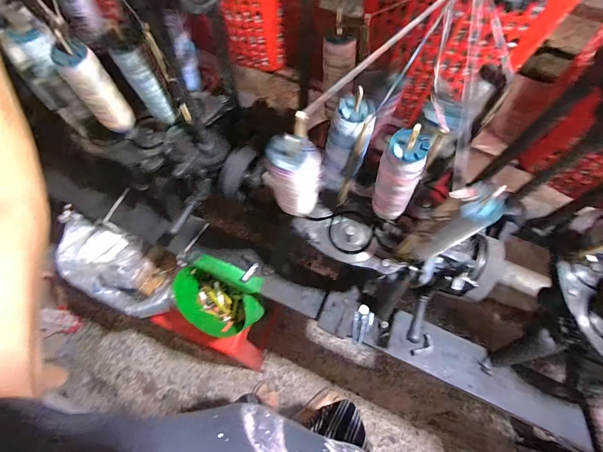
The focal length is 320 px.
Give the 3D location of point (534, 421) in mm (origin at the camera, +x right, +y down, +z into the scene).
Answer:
(437, 367, 607)

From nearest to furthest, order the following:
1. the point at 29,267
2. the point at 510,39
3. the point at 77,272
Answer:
1. the point at 29,267
2. the point at 510,39
3. the point at 77,272

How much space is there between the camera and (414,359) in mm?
648

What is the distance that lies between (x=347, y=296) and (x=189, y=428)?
44.6cm

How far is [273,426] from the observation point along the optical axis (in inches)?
12.38

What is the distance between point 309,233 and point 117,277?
22.17 inches

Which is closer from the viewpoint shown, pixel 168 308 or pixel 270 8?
pixel 270 8

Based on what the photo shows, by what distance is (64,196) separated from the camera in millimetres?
791

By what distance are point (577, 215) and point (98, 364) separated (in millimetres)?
1464

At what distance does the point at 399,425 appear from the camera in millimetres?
1165

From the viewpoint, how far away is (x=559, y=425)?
601mm

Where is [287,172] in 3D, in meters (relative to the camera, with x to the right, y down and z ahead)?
(-0.017, -0.066, 0.401)

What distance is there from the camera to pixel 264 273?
2.361 ft

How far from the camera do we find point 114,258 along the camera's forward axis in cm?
80.4

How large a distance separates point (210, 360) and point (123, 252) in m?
0.611

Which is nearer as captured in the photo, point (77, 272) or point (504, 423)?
point (77, 272)

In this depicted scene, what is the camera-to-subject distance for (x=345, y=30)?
0.467 m

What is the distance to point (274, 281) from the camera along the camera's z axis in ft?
2.349

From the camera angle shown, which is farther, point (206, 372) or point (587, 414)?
point (206, 372)

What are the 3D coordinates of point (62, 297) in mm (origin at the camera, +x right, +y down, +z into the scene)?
(-913, 274, 1234)

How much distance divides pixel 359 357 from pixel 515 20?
1.128 m

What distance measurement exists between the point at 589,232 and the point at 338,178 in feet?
1.320

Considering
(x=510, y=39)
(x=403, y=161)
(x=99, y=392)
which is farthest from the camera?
(x=99, y=392)
